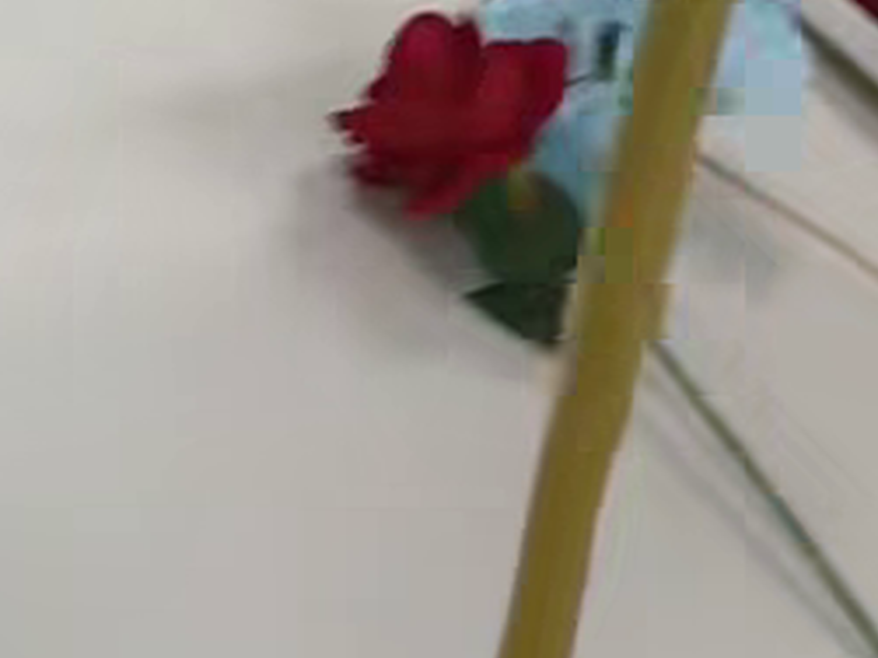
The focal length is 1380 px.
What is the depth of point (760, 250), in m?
0.648
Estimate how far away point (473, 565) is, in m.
0.436
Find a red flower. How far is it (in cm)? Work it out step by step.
Position in the image: (439, 117)
Edges: (386, 56), (524, 157)
Size in pixels = √((524 − 386)² + (157 − 56)²) = 171 px
Real size ≈ 6.2 cm
Distance from the camera = focal length × real size ÷ size in pixels = 1380 × 6.2 ÷ 171 = 50.0 cm
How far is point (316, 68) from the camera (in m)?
0.578
